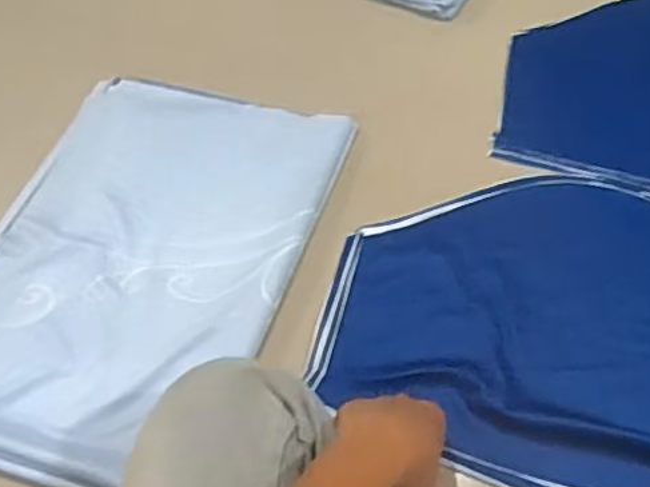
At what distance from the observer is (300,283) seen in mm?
738

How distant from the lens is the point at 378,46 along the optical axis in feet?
2.955

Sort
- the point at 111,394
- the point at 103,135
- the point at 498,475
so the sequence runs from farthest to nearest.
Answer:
the point at 103,135
the point at 111,394
the point at 498,475

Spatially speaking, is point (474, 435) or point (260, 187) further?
point (260, 187)

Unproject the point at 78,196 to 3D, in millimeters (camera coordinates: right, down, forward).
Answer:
(-245, -50, 840)

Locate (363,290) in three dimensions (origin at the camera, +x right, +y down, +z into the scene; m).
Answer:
(0.037, 0.041, 0.708)

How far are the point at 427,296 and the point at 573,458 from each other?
7.22 inches

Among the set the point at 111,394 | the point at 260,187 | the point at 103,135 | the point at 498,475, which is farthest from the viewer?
the point at 103,135

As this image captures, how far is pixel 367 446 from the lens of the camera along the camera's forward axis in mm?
499

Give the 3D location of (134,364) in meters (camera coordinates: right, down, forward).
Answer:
(-0.158, 0.102, 0.712)

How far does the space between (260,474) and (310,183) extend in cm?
34.3

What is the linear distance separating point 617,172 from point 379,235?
0.250 m

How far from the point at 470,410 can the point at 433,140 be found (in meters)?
0.302

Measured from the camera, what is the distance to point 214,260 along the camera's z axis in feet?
2.492

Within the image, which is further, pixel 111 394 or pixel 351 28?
pixel 351 28

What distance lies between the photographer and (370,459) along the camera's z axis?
480 millimetres

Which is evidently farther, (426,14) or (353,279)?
(426,14)

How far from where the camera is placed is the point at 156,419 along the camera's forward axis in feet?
1.782

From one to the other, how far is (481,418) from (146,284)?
0.337 m

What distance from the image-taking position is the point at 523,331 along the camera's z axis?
0.668 m

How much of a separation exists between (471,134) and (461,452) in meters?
0.339

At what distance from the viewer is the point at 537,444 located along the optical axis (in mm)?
618

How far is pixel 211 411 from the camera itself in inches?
21.14
